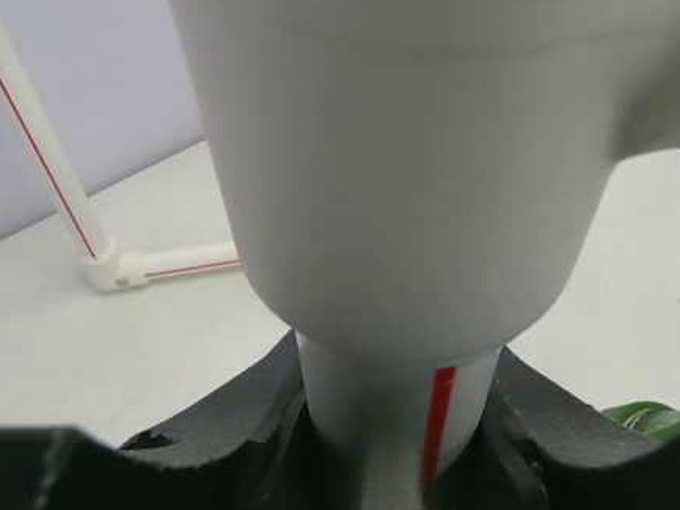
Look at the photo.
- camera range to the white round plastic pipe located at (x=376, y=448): 9 centimetres
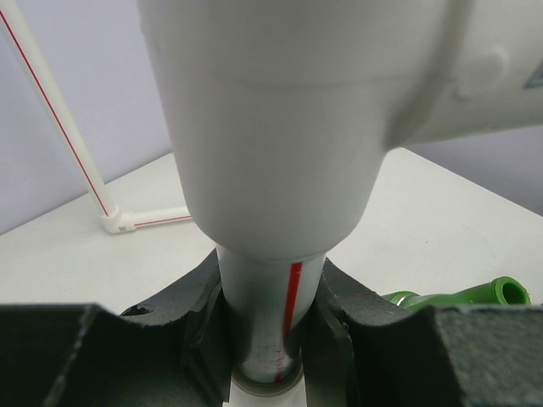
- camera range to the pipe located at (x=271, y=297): 8 centimetres
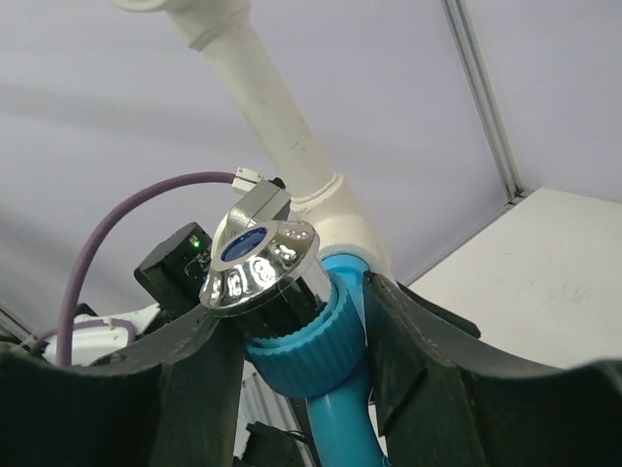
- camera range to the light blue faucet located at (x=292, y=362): 10 centimetres
